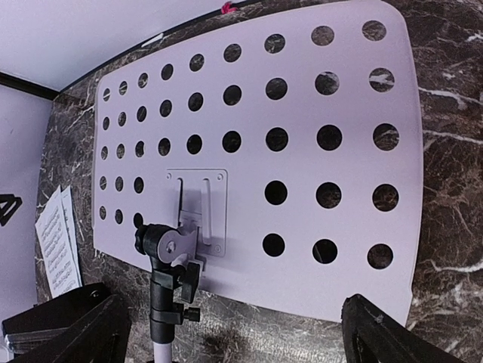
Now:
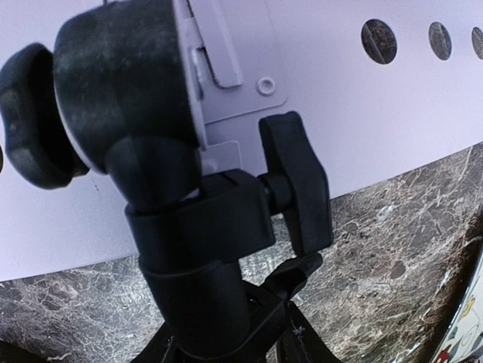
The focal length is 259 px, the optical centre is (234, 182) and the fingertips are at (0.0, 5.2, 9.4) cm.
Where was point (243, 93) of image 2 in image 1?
[211, 248]
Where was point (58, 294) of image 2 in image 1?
[144, 279]
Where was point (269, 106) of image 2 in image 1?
[218, 255]
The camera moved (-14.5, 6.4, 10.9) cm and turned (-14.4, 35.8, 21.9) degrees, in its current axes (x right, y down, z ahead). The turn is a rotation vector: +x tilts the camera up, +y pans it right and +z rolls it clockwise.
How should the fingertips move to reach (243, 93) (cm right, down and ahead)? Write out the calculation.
In image 1: (211, 248)
Lens distortion: small
Corrected for the turn = (211, 248) rotated by (14.4, -35.8, -21.9) degrees = (43, 230)
Shift in x = 43 - 243 = -200 px
Pixels from centre = 43 - 234 = -191 px
Depth = (focal length × move right - pixels from centre × move ahead) / shift = (259 × (-14.5) - (-191) × 10.9) / (-200) = (-3755.5 - (-2081.9)) / (-200) = -1673.6 / (-200) = 8.4 cm
Right of the camera = (x - centre x) × depth / focal length = (243 - 234) × 8.4 / 259 = 0.3 cm
Down from the camera = (y - centre y) × depth / focal length = (93 - 182) × 8.4 / 259 = -2.9 cm
Offset = (right, down, depth) - fingertips = (0.3, -2.9, 8.4) - (0.0, 5.2, 9.4) = (0.3, -8.1, -1.0) cm
If I closed now, would that point be between the fingertips? no
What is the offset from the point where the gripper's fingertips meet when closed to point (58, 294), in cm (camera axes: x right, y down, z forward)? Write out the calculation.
In image 1: (144, 279)
Lens distortion: too large to triangulate
Depth ≈ 14.0 cm
Right of the camera ≈ -12.3 cm
Down from the camera ≈ 7.8 cm
Offset = (right, down, depth) - fingertips = (-12.3, 7.8, 14.0) - (0.0, 5.2, 9.4) = (-12.3, 2.6, 4.6) cm
If I closed now, would that point be between the fingertips? no
